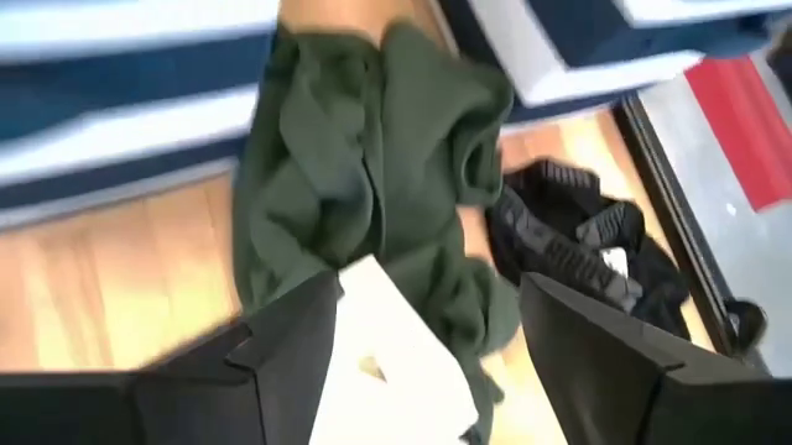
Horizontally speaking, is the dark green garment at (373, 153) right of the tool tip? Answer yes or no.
No
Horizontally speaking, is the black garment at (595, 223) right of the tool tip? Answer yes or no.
Yes
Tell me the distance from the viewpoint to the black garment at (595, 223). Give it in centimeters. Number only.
45.8
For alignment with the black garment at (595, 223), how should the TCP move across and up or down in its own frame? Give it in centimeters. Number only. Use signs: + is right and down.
(22.0, 10.5)
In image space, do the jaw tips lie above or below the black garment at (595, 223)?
Below
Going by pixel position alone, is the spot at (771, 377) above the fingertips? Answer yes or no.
No
